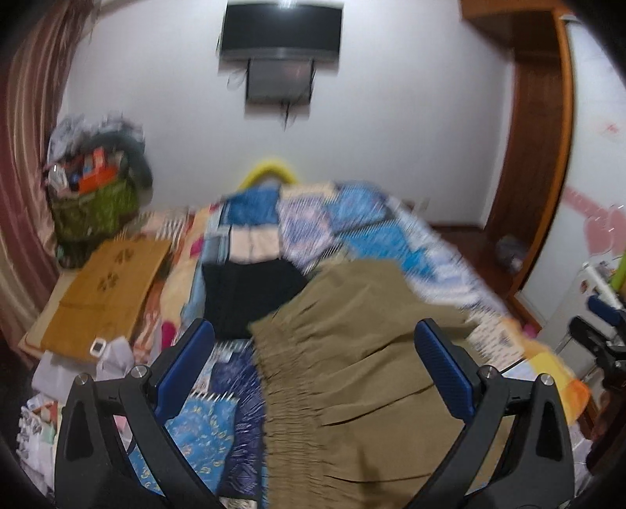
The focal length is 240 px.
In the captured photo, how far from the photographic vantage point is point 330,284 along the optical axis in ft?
1.426

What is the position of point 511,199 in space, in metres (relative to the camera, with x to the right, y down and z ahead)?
(1.885, -0.509, 1.681)

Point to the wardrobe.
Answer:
(548, 156)

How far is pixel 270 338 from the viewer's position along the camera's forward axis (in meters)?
0.344

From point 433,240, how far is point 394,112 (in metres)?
1.239

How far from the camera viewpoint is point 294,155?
1525 millimetres

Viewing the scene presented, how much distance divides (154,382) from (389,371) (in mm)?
272

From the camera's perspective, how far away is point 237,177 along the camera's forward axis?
1.529 m

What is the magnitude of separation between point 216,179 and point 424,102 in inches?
64.30

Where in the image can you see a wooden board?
(105, 289)

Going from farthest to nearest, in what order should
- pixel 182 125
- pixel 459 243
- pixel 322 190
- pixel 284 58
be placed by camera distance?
1. pixel 459 243
2. pixel 182 125
3. pixel 284 58
4. pixel 322 190

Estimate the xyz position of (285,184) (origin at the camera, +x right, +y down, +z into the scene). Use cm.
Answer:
(-20.3, -47.1, 161.0)

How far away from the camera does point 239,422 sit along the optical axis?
0.748 feet

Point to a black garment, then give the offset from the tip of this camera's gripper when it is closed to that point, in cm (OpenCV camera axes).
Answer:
(250,297), offset (-14.6, 6.8, 40.0)

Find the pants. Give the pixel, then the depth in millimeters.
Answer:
[364, 375], 253 millimeters

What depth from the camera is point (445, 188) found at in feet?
6.177

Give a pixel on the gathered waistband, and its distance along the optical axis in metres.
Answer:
[286,395], 0.234 metres

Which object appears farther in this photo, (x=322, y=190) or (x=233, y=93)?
(x=233, y=93)

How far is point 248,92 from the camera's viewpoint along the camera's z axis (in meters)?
1.181

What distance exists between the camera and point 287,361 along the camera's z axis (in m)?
0.287

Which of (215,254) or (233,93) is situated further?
(233,93)

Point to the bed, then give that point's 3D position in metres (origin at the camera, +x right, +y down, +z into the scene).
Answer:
(375, 235), at (0.197, -0.056, 0.762)

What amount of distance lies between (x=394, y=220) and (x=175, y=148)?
1.451 m
